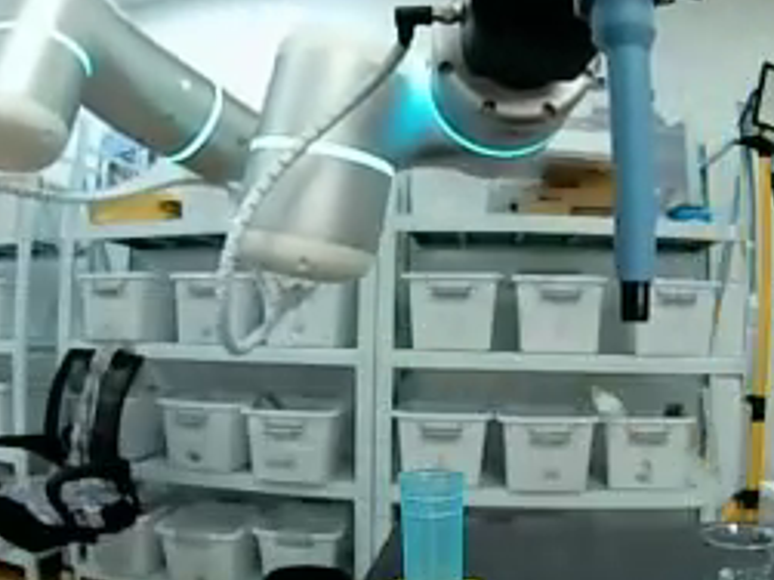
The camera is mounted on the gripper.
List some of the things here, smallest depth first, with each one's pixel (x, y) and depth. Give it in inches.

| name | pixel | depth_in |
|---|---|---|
| white storage bin | [642, 451] | 74.8 |
| white storage bin | [547, 451] | 74.9 |
| white storage bin | [679, 325] | 75.1 |
| white storage bin | [556, 313] | 76.5 |
| white storage bin | [294, 439] | 76.7 |
| white storage bin | [448, 310] | 77.4 |
| white storage bin | [430, 436] | 77.6 |
| white storage bin | [205, 433] | 79.5 |
| white storage bin | [115, 306] | 79.9 |
| white storage bin | [291, 535] | 80.3 |
| white storage bin | [195, 291] | 80.6 |

